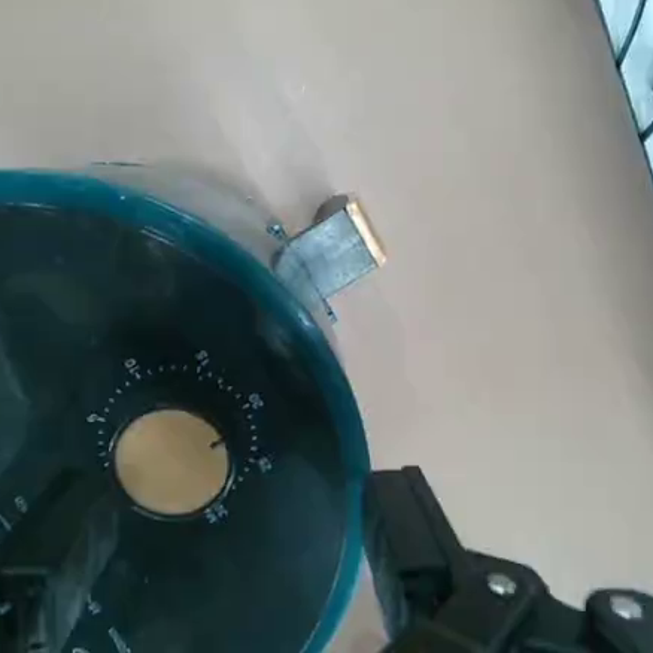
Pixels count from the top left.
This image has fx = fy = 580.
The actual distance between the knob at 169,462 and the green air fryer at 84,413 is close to 3 cm.
